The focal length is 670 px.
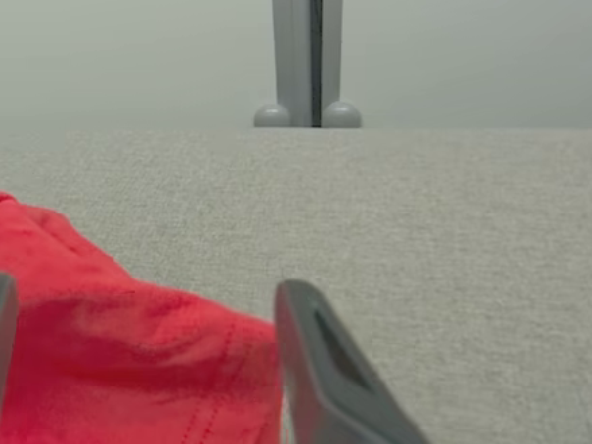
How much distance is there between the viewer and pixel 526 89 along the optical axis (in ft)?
2.254

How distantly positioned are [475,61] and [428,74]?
42mm

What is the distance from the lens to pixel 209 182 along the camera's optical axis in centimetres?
36.4

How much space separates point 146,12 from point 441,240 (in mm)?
476

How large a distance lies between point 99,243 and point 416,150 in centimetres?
19.1

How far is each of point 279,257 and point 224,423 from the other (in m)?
0.130

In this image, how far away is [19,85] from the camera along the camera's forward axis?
0.732m

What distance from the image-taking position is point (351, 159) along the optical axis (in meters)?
0.389

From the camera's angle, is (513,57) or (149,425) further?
(513,57)

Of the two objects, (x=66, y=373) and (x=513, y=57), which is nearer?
(x=66, y=373)

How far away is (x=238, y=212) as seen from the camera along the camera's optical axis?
33.6 cm

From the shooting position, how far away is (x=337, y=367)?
9.5cm

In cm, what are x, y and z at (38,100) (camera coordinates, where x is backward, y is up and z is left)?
(-74.1, 14.4, 29.8)

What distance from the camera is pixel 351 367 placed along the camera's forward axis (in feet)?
0.307

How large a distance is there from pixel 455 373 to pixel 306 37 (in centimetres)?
49.5

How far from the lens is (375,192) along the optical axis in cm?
35.2

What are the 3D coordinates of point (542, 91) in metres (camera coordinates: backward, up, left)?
(-0.687, 0.122, -0.226)

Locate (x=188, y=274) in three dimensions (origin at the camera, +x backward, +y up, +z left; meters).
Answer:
(-0.291, -0.023, 0.048)

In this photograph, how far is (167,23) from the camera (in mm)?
675
